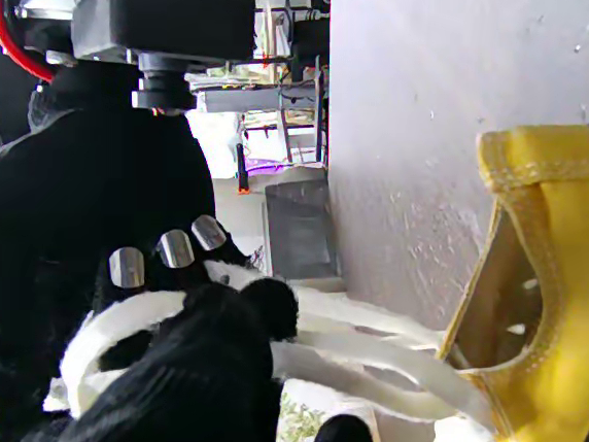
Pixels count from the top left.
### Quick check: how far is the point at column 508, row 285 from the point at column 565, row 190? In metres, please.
0.039 m.

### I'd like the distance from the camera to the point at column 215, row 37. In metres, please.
0.149 m.

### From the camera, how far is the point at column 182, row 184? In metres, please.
0.199 m.

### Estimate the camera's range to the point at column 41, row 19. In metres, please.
0.179 m.

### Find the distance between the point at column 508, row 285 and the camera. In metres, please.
0.146 m.

